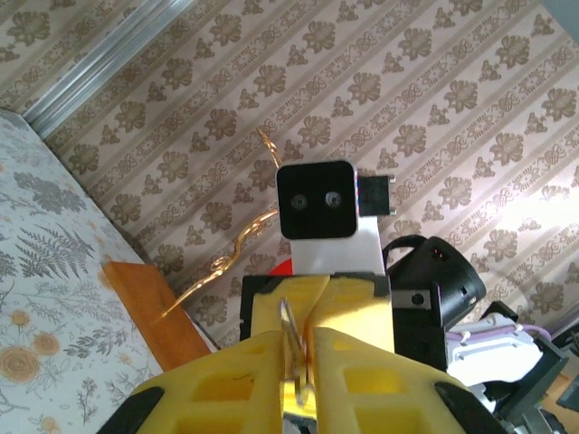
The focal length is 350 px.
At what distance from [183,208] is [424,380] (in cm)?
72.2

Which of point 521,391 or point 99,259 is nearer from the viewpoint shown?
point 521,391

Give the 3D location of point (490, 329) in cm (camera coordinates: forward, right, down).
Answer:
(38.5, 21.9, 12.4)

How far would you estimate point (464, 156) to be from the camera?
0.71 metres

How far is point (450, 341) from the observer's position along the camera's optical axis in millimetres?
344

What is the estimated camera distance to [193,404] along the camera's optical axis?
0.06m

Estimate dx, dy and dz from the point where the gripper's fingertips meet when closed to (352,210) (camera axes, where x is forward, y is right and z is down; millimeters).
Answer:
(88, 29, -38)

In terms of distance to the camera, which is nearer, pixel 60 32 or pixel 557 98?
pixel 60 32

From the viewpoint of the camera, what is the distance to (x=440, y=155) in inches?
28.04

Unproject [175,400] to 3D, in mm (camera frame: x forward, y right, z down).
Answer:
(60, -20, 32)

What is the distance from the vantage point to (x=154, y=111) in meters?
0.74

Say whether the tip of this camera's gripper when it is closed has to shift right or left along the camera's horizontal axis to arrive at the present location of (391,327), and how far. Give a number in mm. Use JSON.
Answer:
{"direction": "right", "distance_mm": 31}

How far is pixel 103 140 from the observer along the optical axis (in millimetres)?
746

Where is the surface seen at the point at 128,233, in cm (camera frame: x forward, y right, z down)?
(74.6, -35.0, 3.4)

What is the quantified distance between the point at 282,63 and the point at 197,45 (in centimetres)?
18.3

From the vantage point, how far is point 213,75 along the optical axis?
731 millimetres

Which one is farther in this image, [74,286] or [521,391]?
[74,286]

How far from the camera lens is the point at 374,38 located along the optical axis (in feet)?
2.34

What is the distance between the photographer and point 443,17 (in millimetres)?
706

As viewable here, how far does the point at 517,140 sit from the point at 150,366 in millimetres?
775

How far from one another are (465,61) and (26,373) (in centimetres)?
84.9

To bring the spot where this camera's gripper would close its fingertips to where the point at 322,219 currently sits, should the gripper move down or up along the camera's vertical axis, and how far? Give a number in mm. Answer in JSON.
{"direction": "up", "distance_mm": 33}

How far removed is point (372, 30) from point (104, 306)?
701 mm

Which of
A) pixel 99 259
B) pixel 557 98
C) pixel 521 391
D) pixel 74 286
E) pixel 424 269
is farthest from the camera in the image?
pixel 557 98

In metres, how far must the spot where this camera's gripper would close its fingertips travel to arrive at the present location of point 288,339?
0.006

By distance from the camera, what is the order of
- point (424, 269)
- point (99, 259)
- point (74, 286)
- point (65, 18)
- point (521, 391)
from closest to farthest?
point (424, 269) < point (521, 391) < point (74, 286) < point (99, 259) < point (65, 18)

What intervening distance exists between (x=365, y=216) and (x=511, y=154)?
670 millimetres
